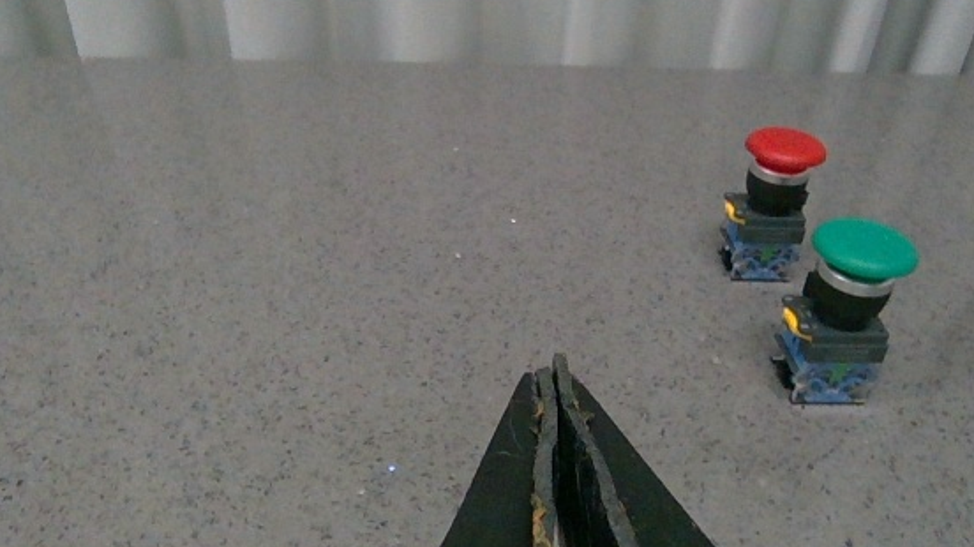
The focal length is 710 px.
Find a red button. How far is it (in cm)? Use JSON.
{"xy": [784, 149], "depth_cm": 34.3}
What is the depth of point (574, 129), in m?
0.542
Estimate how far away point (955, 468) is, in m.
0.273
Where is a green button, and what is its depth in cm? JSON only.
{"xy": [870, 253], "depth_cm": 27.1}
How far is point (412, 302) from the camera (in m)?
0.357
